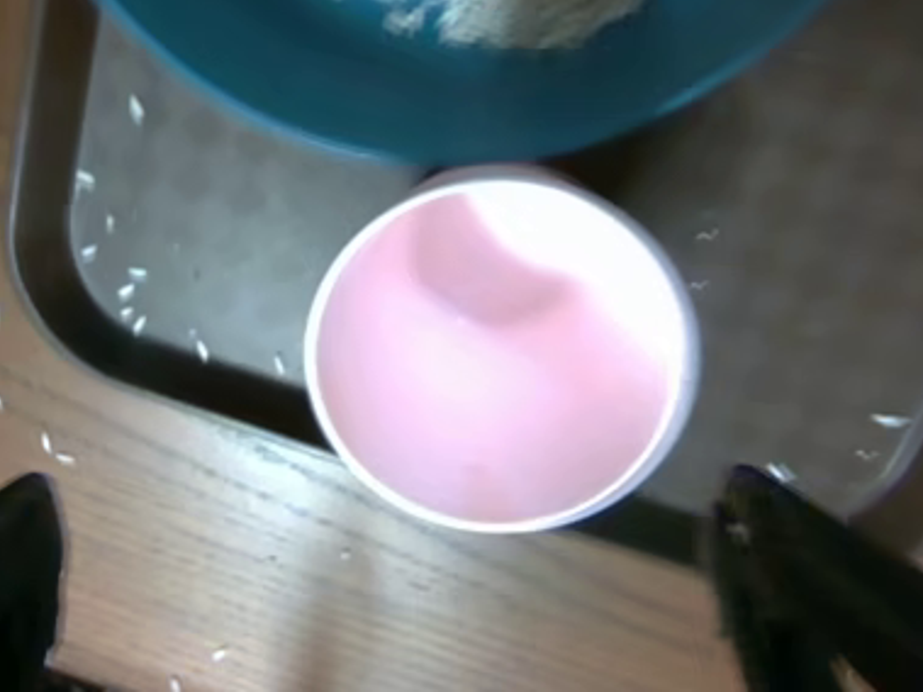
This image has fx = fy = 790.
how much left or right till im lined up with the brown serving tray at (892, 305)
A rough figure will do.
Answer: Right by 6 in.
Along the line the hand is pointing, how far ahead of the fingertips does the dark-blue bowl at (410, 98) lie? A rough figure will do.
Answer: ~5 in.
At what distance from the camera does the brown serving tray at (892, 305) appear? A rough figure will do.
Answer: ~9 in.
